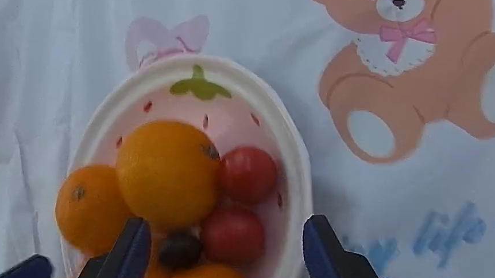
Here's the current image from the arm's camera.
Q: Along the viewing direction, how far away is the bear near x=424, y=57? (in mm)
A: About 150 millimetres from the camera.
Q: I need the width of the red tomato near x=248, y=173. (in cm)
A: Something like 3.0 centimetres.
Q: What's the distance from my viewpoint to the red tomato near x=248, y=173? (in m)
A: 0.175 metres, roughly.
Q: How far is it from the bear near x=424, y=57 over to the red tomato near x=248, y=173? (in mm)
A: ~105 millimetres
